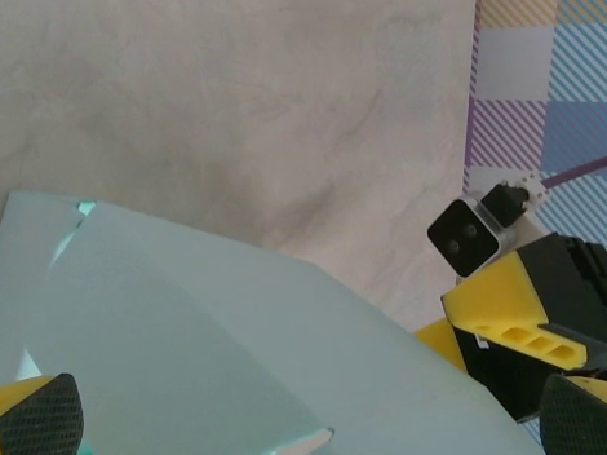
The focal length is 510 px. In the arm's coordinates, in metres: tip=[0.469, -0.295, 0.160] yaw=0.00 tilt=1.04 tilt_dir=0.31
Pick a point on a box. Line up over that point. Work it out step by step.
Box: at (225, 340)
Where the gripper would land: (62, 319)
Error right in the image ≈ 0.017 m
Error up in the image ≈ -0.003 m
Image right, in the arm's axes = (cos(yaw), sin(yaw)) = (cos(0.00), sin(0.00)) = (1.000, 0.000)
Image up, in the arm's axes = (-sin(yaw), cos(yaw)) = (0.000, 1.000)
Move = error right × image right + error up × image up = 0.017 × (1.000, 0.000) + (-0.003) × (0.000, 1.000) = (0.017, -0.003) m
Goal = tip + move = (0.469, -0.295) + (0.017, -0.003) = (0.486, -0.298) m
Length of the move = √(0.017² + (-0.003)²) = 0.017 m
Lined up to begin with (within 0.02 m)? 0.017 < 0.02, so yes
